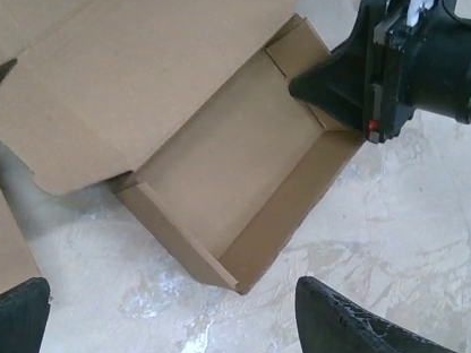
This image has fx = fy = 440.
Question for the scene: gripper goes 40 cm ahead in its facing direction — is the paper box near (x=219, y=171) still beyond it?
no
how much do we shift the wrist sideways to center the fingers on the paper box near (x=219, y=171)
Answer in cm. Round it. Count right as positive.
+3
